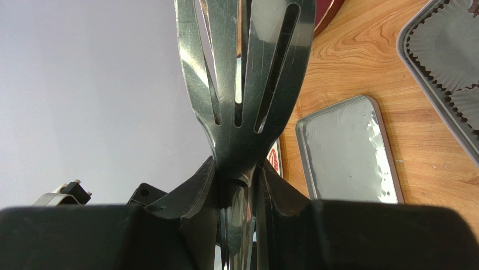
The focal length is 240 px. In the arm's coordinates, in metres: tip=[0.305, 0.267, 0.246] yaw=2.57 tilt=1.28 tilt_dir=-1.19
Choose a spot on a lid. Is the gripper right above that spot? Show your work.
Lid: pixel (348, 152)
Where the gripper would land: (468, 126)
Error right in the picture ~ -0.134 m
Error up in the picture ~ -0.073 m
Picture right, in the arm's axes = (cos(yaw), sin(yaw)) = (cos(2.57), sin(2.57)) = (-0.841, 0.541)
Picture up, in the arm's axes = (-sin(yaw), cos(yaw)) = (-0.541, -0.841)
Move = error right * picture right + error up * picture up = -0.134 * (-0.841, 0.541) + (-0.073) * (-0.541, -0.841) = (0.152, -0.011) m
New position = tip + move = (0.305, 0.267) + (0.152, -0.011) = (0.457, 0.256) m
Length of the move = sqrt(0.152**2 + (-0.011)**2) = 0.152 m
Lined up (within 0.02 m)? 0.152 >= 0.02, so no
